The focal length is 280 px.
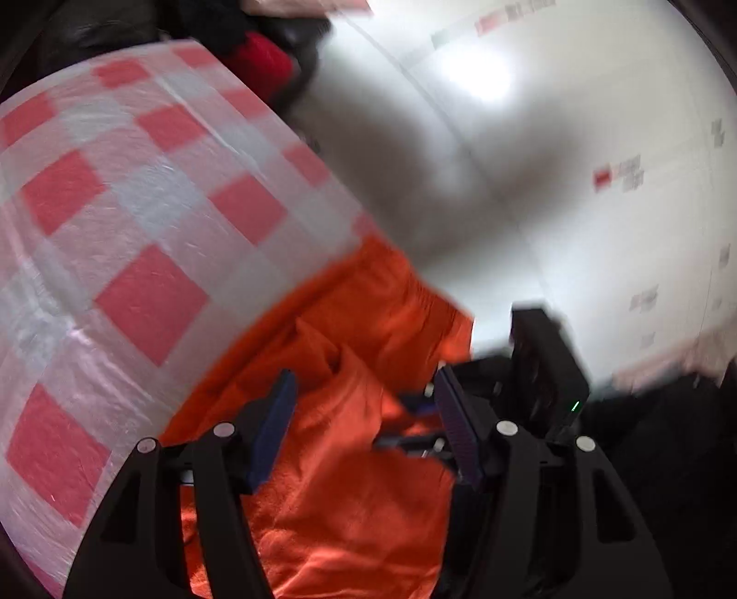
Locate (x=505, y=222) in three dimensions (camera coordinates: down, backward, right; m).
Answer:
(-0.326, -1.007, 0.554)

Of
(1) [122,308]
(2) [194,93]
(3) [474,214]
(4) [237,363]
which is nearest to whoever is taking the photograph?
(1) [122,308]

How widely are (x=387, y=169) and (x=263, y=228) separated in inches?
40.84

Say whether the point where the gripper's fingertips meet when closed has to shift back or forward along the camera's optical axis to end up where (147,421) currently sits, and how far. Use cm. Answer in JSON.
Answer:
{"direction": "back", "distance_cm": 2.4}

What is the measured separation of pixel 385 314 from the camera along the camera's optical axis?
0.254m

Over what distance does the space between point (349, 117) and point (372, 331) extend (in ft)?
3.568

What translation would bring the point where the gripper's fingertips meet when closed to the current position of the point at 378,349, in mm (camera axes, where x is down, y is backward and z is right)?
(2, -106, 10)

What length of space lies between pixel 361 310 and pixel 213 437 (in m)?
0.178

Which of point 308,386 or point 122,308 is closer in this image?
point 122,308

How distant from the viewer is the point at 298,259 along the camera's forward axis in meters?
0.230

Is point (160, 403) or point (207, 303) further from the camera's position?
point (207, 303)

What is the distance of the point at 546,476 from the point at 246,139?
32.3cm

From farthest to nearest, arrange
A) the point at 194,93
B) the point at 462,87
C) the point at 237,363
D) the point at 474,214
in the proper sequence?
the point at 474,214, the point at 462,87, the point at 194,93, the point at 237,363

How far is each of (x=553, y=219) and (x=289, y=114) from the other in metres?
1.184

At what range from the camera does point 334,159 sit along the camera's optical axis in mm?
1135

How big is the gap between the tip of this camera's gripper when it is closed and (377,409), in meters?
0.081

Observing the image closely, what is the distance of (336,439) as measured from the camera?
166 mm

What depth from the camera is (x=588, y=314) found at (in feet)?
3.510

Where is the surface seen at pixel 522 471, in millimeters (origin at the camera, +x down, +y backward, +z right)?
(42, -55, 39)

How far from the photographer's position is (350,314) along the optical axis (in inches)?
9.09

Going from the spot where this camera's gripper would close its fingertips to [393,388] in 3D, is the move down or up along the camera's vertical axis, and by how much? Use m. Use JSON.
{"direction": "down", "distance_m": 0.035}

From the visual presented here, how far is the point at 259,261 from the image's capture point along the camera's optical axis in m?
0.201

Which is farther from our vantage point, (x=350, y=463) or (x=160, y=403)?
(x=350, y=463)

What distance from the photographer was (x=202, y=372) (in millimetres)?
142

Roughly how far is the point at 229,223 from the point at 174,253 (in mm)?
52

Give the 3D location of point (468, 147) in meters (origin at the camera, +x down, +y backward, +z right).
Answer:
(-0.589, -0.905, 0.382)

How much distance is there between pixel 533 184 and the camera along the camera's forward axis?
0.862m
